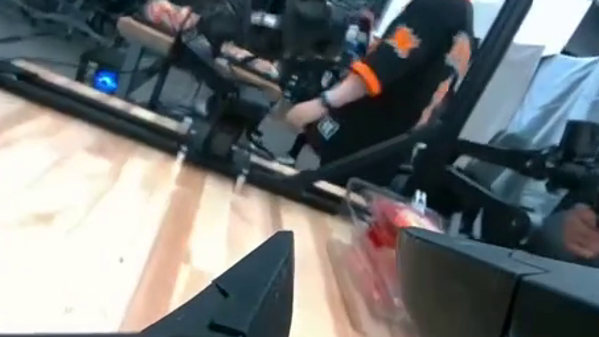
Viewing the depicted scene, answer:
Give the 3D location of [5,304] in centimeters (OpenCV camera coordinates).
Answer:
(-23.1, 10.7, 33.4)

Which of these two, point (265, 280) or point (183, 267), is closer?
point (265, 280)

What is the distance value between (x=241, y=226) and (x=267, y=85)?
0.683 feet

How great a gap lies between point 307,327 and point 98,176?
341 millimetres

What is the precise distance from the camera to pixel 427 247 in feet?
0.283

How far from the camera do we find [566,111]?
2381mm

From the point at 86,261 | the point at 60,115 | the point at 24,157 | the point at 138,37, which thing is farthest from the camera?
the point at 138,37

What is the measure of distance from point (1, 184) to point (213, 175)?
0.338m

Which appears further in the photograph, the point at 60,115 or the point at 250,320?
the point at 60,115

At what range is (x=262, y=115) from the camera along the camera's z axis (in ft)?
2.462

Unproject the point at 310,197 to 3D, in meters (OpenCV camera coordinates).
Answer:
(0.020, 0.056, 0.816)

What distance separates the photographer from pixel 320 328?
0.488 metres

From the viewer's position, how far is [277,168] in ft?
2.819

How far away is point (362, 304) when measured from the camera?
0.579 metres

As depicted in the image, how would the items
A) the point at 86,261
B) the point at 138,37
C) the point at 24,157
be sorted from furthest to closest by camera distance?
the point at 138,37 > the point at 24,157 > the point at 86,261

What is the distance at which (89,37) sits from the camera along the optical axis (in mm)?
2961

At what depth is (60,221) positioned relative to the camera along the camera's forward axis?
0.458 m

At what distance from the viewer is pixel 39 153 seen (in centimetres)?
56.5

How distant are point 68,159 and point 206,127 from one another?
244mm

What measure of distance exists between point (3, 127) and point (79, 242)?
0.266 meters

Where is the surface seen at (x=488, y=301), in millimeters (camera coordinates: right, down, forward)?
(29, 21, 65)

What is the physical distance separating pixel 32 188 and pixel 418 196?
648 millimetres

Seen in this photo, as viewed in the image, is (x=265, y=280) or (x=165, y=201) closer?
(x=265, y=280)
